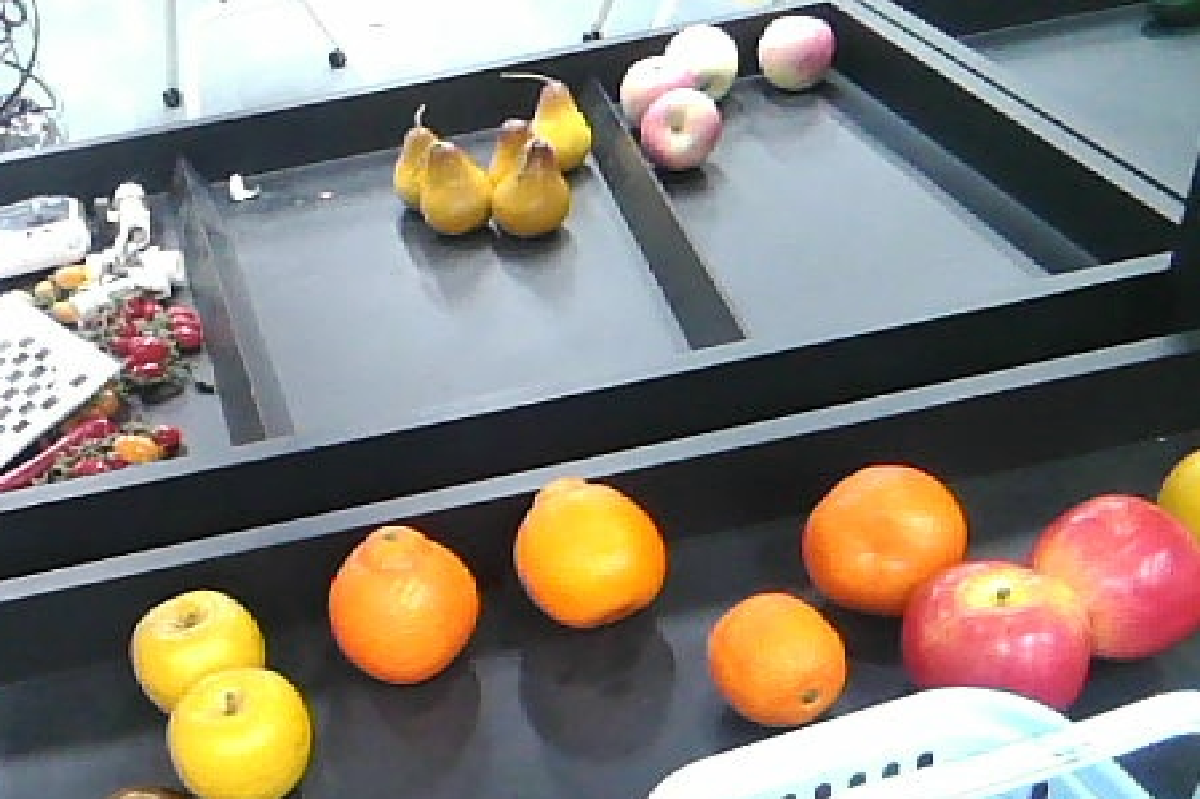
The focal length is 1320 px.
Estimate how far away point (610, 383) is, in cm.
93.8
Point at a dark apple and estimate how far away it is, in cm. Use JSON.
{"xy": [995, 623], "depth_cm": 69.0}
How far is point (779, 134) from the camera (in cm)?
138.9
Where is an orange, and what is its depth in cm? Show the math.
Location: (399, 599)
Endpoints: (343, 562), (460, 650)
Size in the image = √((460 − 343)² + (650 − 562)²) = 146 px
True size ≈ 8.9 cm
Distance from the camera = focal length × true size / size in the image = 1320 × 8.9 / 146 = 80.5 cm
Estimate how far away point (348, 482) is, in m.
0.945
